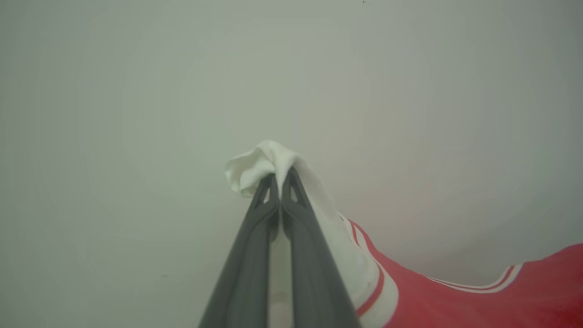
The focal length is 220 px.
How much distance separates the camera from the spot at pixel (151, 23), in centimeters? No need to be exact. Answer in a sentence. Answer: The spot at pixel (151, 23) sits 25 centimeters from the camera.
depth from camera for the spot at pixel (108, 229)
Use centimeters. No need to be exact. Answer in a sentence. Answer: Along the camera's viewing axis, the spot at pixel (108, 229) is 24 centimeters out.
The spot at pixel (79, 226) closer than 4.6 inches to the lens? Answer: no
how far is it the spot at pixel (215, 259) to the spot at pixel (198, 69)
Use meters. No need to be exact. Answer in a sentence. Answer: The real-world distance between the spot at pixel (215, 259) and the spot at pixel (198, 69) is approximately 0.22 meters.
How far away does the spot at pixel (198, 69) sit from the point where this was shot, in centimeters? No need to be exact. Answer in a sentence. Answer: Along the camera's viewing axis, the spot at pixel (198, 69) is 25 centimeters out.
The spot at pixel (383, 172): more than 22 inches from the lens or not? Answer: no
